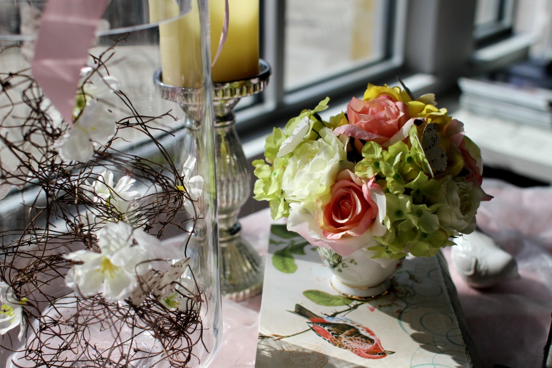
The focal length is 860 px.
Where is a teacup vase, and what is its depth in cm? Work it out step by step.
Pixel: (358, 273)
Edge pixels: (322, 259), (390, 282)
Apparent size = sqrt((390 - 322)^2 + (282 - 259)^2) = 72 px
Real size: about 6.6 cm
Distance = focal length * real size / apparent size = 860 * 6.6 / 72 = 78.8 cm
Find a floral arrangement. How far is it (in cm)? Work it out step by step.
Pixel: (373, 176)
Edge pixels: (254, 171), (481, 179)
Apparent size = sqrt((481 - 254)^2 + (179 - 171)^2) = 227 px
Real size: about 18.8 cm
Distance = focal length * real size / apparent size = 860 * 18.8 / 227 = 71.2 cm
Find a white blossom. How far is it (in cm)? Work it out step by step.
Pixel: (116, 261)
Edge pixels: (67, 284), (160, 242)
Apparent size = sqrt((160 - 67)^2 + (284 - 242)^2) = 102 px
Real size: about 7.1 cm
Distance = focal length * real size / apparent size = 860 * 7.1 / 102 = 59.9 cm
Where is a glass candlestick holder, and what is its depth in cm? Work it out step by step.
Pixel: (228, 179)
Edge pixels: (216, 83), (243, 299)
Apparent size = sqrt((243 - 216)^2 + (299 - 83)^2) = 218 px
Real size: about 22.4 cm
Distance = focal length * real size / apparent size = 860 * 22.4 / 218 = 88.4 cm
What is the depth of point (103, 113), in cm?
58.9
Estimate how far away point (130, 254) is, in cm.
59.9
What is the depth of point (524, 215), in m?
1.082
